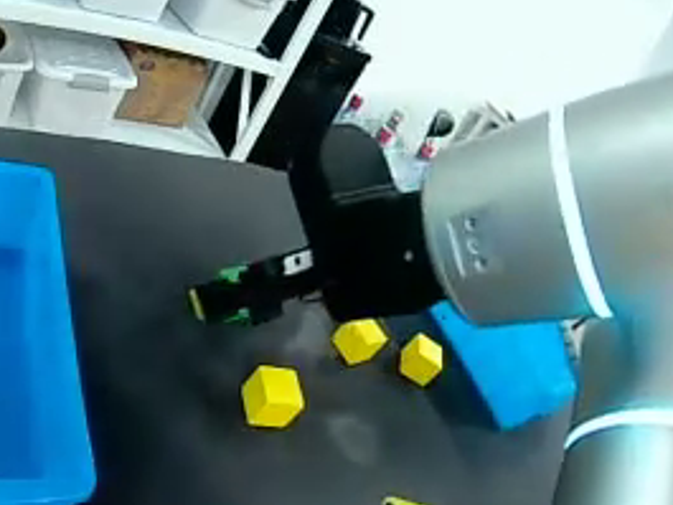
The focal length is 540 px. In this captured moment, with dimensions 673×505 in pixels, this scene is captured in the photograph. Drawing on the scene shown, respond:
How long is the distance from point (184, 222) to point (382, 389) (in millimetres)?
235

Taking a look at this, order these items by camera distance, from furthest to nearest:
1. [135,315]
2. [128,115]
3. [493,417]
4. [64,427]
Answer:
[128,115], [493,417], [135,315], [64,427]

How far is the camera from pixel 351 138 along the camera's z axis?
1.063ft

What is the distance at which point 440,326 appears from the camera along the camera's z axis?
0.60 meters

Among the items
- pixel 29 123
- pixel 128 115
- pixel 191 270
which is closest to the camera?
pixel 191 270

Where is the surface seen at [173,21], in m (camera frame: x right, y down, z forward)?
(-0.438, -0.698, 1.435)

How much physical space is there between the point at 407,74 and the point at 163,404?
7.785 feet

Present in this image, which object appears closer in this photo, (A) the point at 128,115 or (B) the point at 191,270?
(B) the point at 191,270

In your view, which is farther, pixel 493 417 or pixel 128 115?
pixel 128 115

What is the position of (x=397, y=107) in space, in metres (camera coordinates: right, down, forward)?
(0.317, -0.689, 2.515)

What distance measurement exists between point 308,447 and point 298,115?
5.563ft

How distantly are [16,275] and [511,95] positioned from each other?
2.95 m

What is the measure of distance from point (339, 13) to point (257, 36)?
0.44 metres

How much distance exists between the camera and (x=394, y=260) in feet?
0.92

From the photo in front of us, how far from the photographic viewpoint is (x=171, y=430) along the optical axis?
0.31m

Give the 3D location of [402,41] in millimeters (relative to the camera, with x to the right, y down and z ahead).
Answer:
(346, -952, 2314)

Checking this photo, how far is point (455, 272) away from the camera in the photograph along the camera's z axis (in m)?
0.24

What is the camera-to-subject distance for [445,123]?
2347 millimetres

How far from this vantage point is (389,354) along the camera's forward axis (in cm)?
51.2

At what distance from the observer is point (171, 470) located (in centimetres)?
28.8

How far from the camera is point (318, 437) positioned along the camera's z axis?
0.38m

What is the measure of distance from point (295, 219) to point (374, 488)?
0.32 metres

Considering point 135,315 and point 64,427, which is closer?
point 64,427
